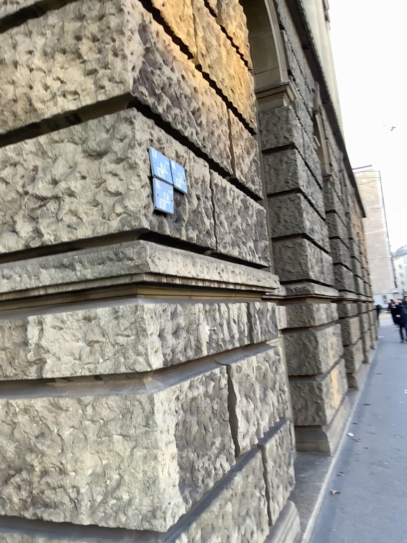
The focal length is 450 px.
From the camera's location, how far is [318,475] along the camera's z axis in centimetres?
398

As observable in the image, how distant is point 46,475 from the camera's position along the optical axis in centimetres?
168

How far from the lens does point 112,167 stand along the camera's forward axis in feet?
5.50

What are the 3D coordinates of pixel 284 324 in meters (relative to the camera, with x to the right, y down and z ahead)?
(0.85, 0.61, 4.69)

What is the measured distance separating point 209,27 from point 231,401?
213 cm

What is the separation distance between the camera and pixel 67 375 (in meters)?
1.68

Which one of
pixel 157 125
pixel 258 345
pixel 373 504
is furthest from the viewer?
pixel 373 504

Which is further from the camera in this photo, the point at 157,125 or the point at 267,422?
the point at 267,422

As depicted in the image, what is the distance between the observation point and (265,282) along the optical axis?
3020 mm

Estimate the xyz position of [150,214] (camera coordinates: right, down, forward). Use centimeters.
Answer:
(-20, -19, 169)

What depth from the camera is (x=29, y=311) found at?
1.80m

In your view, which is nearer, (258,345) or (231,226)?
(231,226)

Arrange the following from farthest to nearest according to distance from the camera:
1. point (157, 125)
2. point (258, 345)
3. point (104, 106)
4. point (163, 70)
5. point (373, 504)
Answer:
point (373, 504), point (258, 345), point (163, 70), point (157, 125), point (104, 106)

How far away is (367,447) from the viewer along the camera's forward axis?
480 cm

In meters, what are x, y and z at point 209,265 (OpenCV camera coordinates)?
(0.03, 0.00, 2.13)

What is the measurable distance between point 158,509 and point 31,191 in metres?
1.28

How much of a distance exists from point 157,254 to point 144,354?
1.29ft

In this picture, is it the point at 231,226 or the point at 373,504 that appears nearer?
the point at 231,226

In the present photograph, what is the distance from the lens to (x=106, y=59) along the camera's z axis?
1.71 meters

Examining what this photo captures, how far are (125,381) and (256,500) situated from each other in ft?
3.91

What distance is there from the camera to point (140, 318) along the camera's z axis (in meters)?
1.59

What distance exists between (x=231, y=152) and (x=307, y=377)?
2.83 meters

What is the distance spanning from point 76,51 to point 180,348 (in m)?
1.24
